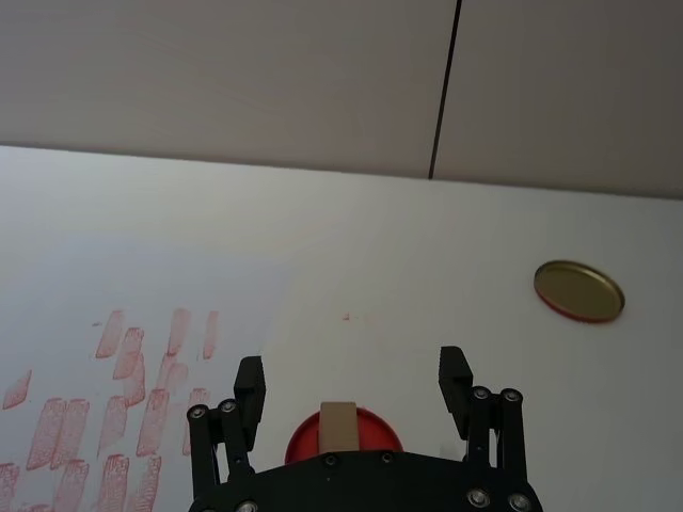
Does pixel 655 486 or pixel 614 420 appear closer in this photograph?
pixel 655 486

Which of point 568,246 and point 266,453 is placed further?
point 568,246

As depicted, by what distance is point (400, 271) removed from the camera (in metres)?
0.353

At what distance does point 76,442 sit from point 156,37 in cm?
36.4

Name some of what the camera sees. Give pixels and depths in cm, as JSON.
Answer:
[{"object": "loose gold lid", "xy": [577, 291], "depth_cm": 34.0}]

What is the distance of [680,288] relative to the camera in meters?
0.349

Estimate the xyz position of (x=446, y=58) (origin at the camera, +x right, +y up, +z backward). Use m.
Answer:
(0.100, 0.186, -0.391)

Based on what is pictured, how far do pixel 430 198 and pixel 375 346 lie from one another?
0.192m

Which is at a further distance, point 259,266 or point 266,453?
point 259,266

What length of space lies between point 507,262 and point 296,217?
19.6 centimetres

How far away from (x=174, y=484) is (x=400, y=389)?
0.142m

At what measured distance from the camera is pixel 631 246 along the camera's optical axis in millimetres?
384

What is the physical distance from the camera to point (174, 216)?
39.6cm

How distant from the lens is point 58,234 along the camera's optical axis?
37.1 centimetres

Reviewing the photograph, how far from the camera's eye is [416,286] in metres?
0.342

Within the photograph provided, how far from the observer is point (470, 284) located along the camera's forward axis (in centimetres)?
34.6

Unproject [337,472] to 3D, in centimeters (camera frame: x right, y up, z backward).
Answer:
(0.0, -5.5, -10.7)

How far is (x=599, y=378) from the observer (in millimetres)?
285
